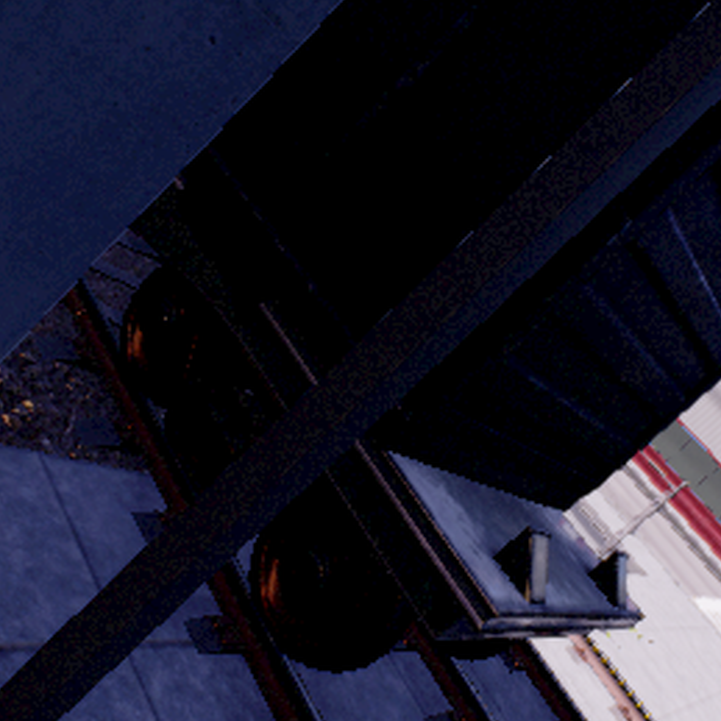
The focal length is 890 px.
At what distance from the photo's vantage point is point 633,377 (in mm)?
5513

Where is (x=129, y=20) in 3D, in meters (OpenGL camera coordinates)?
(-0.56, 0.84, -2.25)

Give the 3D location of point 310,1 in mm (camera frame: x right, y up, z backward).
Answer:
(-129, 992, -2469)

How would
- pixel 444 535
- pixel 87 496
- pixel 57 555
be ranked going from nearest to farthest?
pixel 444 535 < pixel 57 555 < pixel 87 496

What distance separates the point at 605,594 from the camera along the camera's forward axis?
5794 mm

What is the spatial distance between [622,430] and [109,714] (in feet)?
12.7

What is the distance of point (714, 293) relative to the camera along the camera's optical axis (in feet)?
17.5

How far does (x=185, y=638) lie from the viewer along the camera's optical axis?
15.6ft

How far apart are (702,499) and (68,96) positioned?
3509 cm

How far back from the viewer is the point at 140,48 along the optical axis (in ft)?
7.60

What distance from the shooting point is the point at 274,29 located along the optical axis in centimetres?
247

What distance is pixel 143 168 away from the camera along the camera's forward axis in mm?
2592

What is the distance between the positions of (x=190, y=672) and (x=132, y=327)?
2.45 m

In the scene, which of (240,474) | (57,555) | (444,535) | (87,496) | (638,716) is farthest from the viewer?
(638,716)

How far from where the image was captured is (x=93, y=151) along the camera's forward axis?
8.10 ft

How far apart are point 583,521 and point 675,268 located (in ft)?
50.3

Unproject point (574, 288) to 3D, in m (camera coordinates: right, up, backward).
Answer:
(1.04, 0.35, -4.22)

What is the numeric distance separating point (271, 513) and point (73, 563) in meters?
1.82

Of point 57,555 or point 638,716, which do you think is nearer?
point 57,555

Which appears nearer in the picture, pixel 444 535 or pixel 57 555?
pixel 444 535

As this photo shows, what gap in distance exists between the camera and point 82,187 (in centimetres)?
254

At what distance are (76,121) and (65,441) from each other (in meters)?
3.35

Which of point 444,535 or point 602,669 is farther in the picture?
point 602,669
